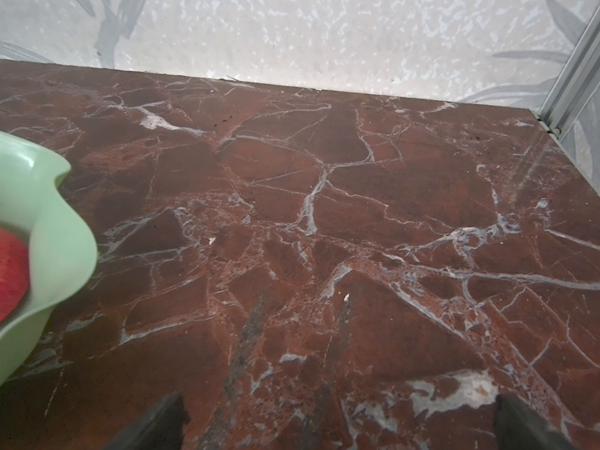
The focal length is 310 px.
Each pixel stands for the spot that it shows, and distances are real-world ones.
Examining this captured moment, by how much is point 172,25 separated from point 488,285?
43.6cm

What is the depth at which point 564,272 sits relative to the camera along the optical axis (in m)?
0.21

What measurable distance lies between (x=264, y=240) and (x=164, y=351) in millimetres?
88

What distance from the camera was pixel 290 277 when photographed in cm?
20.9

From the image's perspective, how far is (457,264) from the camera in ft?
0.71

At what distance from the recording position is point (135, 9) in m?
0.40

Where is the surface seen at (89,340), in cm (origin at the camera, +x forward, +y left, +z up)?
(18.1, 11.1, -5.8)

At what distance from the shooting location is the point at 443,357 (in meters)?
0.17

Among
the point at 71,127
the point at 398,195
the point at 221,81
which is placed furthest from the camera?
the point at 221,81

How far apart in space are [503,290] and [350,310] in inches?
4.29

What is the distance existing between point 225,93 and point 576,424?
40.0cm

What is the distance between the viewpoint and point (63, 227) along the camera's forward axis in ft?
0.51

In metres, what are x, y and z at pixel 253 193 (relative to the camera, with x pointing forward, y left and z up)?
(0.263, 0.036, 0.024)

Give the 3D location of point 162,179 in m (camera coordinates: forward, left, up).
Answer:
(0.273, 0.111, 0.035)

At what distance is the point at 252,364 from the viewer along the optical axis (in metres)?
0.17

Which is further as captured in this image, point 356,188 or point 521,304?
point 356,188

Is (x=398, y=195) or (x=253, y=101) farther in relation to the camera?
(x=253, y=101)

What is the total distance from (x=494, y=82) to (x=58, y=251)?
48.8cm

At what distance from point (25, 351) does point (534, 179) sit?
38.3cm

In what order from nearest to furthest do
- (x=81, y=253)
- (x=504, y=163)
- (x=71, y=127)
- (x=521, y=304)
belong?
1. (x=81, y=253)
2. (x=521, y=304)
3. (x=504, y=163)
4. (x=71, y=127)

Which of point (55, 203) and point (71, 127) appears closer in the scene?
point (55, 203)

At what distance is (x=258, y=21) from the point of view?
0.39 meters

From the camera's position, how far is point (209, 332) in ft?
0.60
